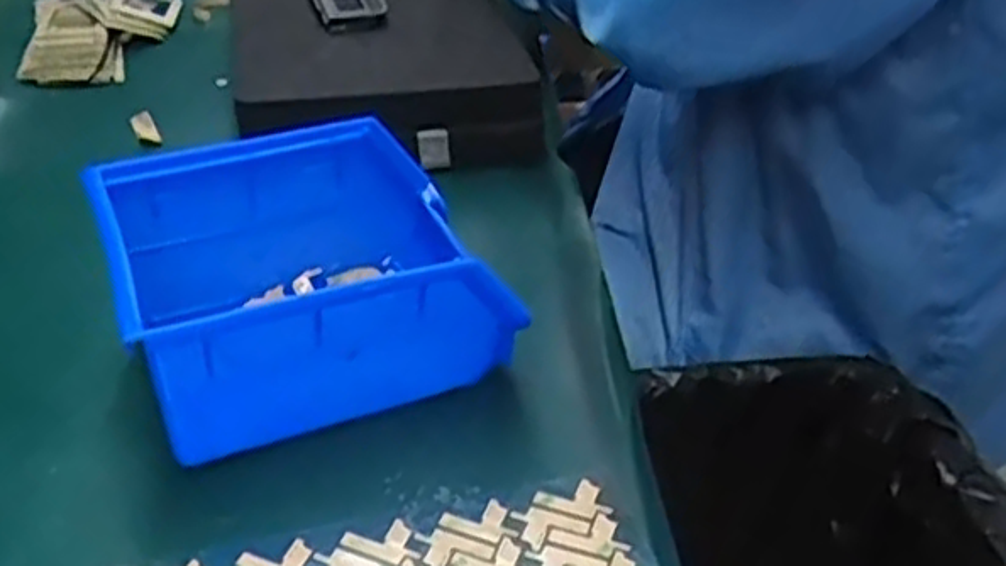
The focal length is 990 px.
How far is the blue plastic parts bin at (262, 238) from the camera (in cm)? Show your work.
Endpoints: (163, 421), (529, 312)
True span: about 14.8 cm
Apparent span = sqrt((529 - 163)^2 + (421 - 312)^2) = 382 px
Distance = focal length * true span / apparent span = 990 * 14.8 / 382 = 38.4 cm
